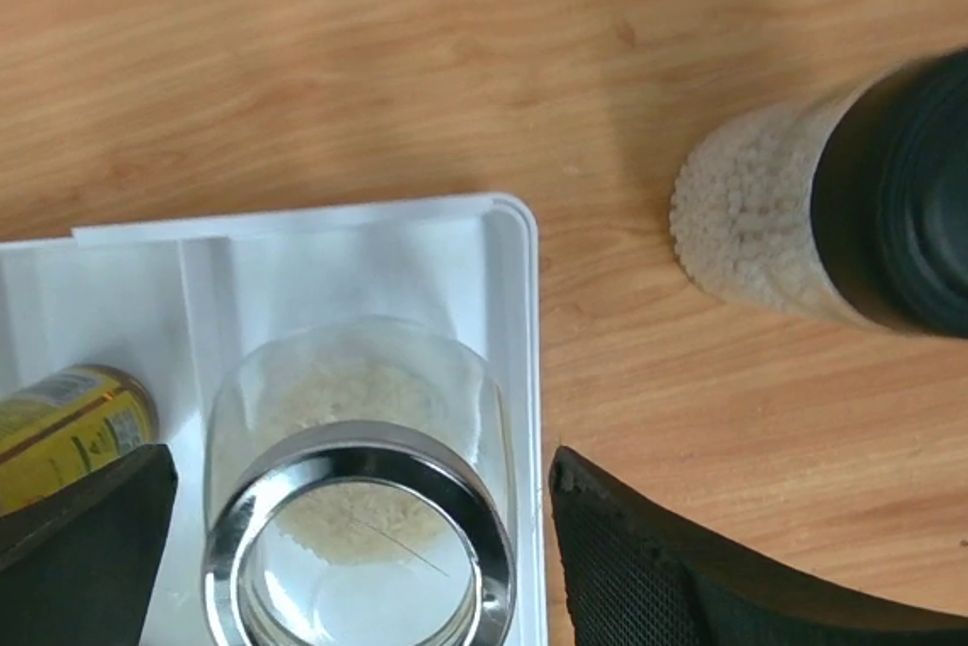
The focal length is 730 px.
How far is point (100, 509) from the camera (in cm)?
11.5
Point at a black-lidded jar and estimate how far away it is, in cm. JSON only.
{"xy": [890, 206], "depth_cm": 14.4}
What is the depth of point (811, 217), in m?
0.165
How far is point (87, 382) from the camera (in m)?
0.228
